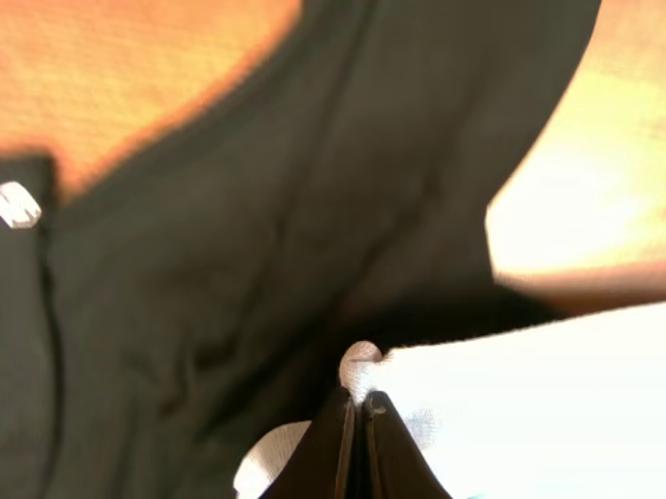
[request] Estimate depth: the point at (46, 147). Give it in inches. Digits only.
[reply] 10.5
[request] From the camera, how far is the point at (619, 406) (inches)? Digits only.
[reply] 8.3
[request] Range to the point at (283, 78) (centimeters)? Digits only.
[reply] 24.1
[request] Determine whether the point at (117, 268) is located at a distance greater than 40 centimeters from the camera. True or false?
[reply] false
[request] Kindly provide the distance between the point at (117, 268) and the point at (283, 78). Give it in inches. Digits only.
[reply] 5.3
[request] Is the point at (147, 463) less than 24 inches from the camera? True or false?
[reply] true
